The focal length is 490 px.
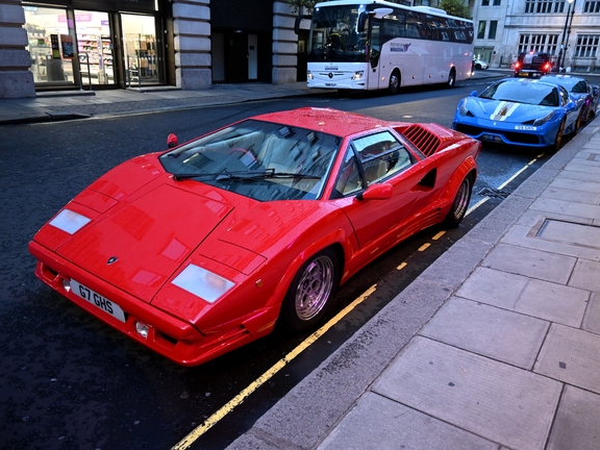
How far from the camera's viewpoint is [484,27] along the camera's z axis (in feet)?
220

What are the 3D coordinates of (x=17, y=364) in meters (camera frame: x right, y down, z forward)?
(-1.70, 0.84, 2.95)

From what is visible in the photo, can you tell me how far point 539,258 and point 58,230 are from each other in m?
4.22

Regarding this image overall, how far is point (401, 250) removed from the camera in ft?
16.8

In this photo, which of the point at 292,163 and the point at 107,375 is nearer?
the point at 107,375

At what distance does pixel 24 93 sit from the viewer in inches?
582

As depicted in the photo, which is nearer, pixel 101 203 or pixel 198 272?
pixel 198 272

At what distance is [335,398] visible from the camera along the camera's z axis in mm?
2740

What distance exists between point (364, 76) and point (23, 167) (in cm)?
1431

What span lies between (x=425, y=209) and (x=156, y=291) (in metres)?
3.00

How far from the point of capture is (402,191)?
4.33 metres

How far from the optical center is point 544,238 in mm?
5333

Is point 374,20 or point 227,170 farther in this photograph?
point 374,20

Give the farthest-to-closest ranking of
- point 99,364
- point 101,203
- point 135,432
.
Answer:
point 101,203 > point 99,364 > point 135,432

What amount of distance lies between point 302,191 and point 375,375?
53.1 inches

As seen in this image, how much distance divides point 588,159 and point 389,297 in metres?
7.42

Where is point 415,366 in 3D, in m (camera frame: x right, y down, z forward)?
(0.70, 0.86, 3.01)

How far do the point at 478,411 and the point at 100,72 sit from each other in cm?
1857

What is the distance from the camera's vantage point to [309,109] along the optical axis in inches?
198

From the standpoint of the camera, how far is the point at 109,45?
1792 centimetres

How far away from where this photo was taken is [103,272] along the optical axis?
294 centimetres

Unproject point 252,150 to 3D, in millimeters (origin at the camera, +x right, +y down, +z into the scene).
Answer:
(-385, -605, 3988)

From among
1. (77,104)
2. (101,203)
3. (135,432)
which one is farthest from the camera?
(77,104)
